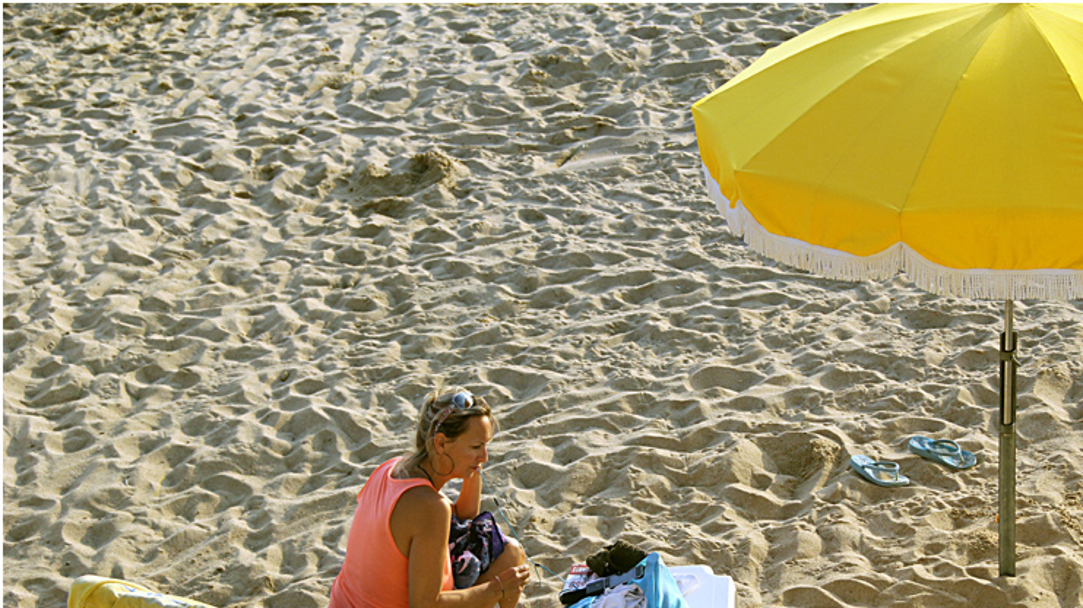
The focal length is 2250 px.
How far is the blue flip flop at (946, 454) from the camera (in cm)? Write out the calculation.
Endpoints: (909, 439), (976, 463)
Actual size ≈ 31.6 cm
Size in the image = √((976 − 909)² + (463 − 439)²) = 71 px
Distance = focal length × actual size / size in the image = 2250 × 31.6 / 71 = 1001.4 cm
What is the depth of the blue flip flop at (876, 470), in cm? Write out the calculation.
Endpoints: (850, 466), (910, 480)
Actual size ≈ 26.7 cm
Size in the image = √((910 − 850)² + (480 − 466)²) = 62 px
Distance = focal length × actual size / size in the image = 2250 × 26.7 / 62 = 969.0 cm
